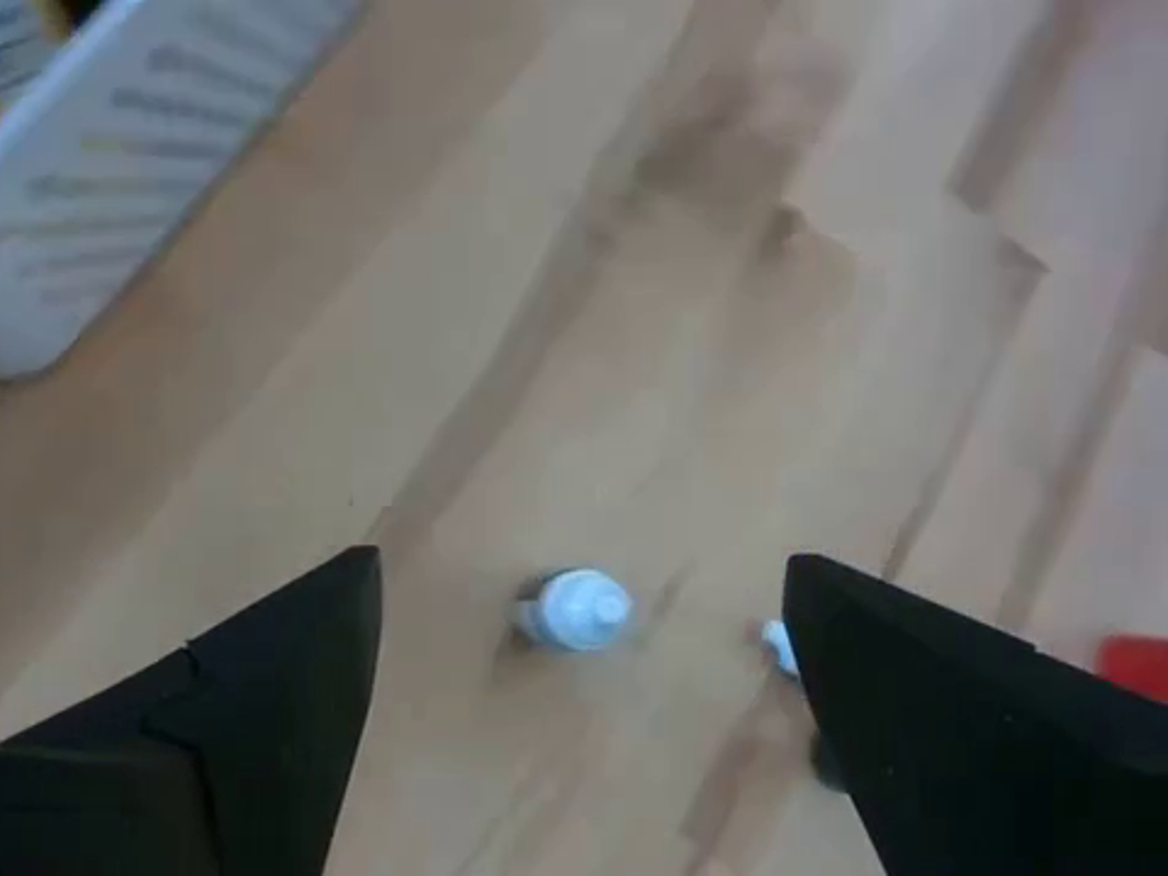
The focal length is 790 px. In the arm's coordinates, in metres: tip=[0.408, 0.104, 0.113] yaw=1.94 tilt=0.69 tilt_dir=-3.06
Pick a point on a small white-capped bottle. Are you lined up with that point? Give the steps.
Small white-capped bottle: pixel (577, 607)
Spot straight below the gripper: (470, 632)
Error right in the image ≈ 0.016 m
Error up in the image ≈ 0.003 m
Image right, in the arm's axes = (cos(yaw), sin(yaw)) = (cos(1.94), sin(1.94)) = (-0.361, 0.933)
Image up, in the arm's axes = (-sin(yaw), cos(yaw)) = (-0.933, -0.361)
Move = error right × image right + error up × image up = 0.016 × (-0.361, 0.933) + 0.003 × (-0.933, -0.361) = (-0.009, 0.014) m
Goal = tip + move = (0.408, 0.104) + (-0.009, 0.014) = (0.399, 0.118) m
Distance to move = √((-0.009)² + 0.014²) = 0.017 m
Lined up (within 0.02 m)? 0.017 < 0.02, so yes
